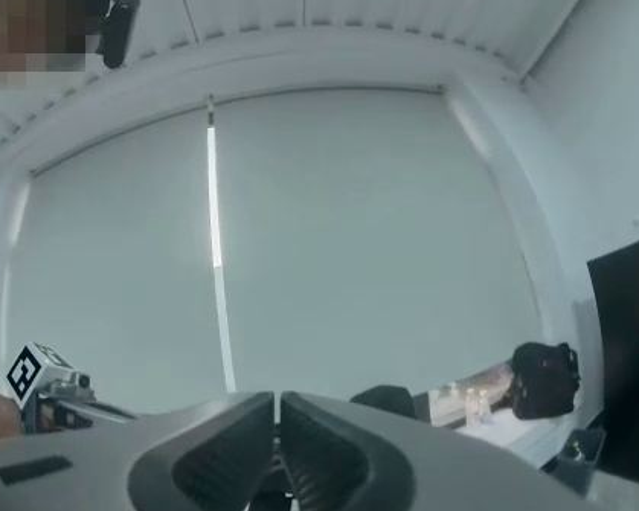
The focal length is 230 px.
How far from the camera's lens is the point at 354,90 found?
149.0 cm

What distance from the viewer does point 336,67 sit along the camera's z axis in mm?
1291

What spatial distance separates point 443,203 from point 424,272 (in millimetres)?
457

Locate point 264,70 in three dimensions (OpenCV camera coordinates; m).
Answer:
(-0.285, -1.134, 1.191)

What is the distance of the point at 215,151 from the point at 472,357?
1865mm

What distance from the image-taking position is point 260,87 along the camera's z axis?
4.183ft

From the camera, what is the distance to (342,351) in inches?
41.21

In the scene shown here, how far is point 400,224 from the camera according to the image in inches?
49.27

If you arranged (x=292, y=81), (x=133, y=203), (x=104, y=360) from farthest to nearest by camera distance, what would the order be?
(x=292, y=81) → (x=133, y=203) → (x=104, y=360)

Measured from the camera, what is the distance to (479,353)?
1.153m

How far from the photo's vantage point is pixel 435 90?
159.1cm

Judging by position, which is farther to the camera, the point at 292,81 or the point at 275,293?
the point at 292,81

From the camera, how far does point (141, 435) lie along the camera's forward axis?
0.046 m

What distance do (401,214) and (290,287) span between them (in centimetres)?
72.7

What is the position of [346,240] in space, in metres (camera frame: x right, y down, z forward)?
(0.139, -0.077, 1.177)

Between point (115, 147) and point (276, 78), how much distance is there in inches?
46.22

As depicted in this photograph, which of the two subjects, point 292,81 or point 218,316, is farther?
point 292,81

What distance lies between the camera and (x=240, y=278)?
105.0cm

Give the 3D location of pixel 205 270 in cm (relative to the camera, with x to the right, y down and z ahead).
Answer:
(-55.7, 6.9, 103.3)

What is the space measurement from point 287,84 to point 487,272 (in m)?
1.676

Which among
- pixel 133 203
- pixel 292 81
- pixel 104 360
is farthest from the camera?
pixel 292 81

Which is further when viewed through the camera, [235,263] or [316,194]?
[316,194]

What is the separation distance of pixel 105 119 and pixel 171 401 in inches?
72.33
